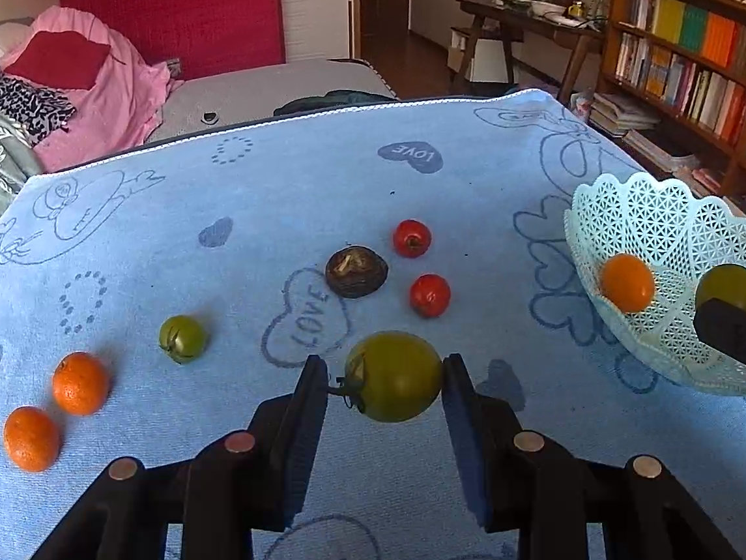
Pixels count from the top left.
If this image were mirrored top-to-bottom, would the green fruit at (393, 373) then be to the right or left of the orange at (625, 281)?
1. left 2. right

1.

Pushing it away from the image centre, which direction does the orange at (625, 281) go: left or right?
1. left 2. right

2.

If this image were a map with north pointing down, which of the green fruit at (393, 373) or the orange at (625, 281) would lie further north?
1. the green fruit 2. the orange

1.

